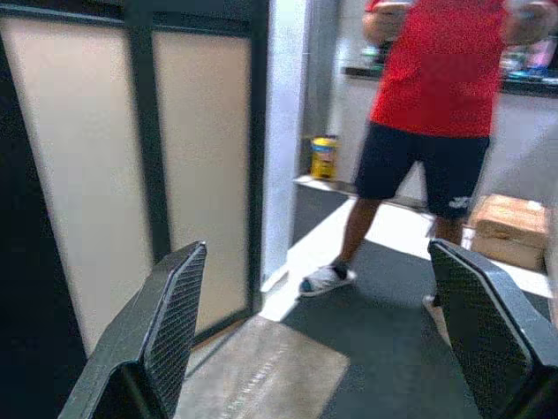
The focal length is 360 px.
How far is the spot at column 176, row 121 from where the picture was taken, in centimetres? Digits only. 83.1
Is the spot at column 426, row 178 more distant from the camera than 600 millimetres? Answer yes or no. Yes.
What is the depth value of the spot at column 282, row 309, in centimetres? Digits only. 132.5
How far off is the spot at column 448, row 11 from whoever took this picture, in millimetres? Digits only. 919
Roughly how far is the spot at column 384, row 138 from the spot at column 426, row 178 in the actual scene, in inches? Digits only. 7.2
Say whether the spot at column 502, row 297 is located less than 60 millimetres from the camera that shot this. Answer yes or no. No.
